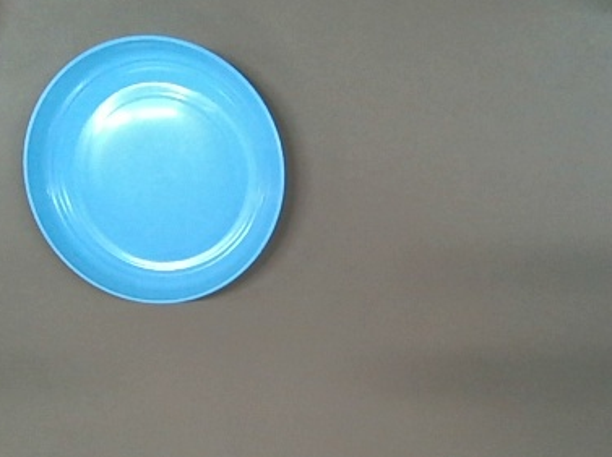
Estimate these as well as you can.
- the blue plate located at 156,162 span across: 19.9 cm
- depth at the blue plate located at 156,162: 49.1 cm
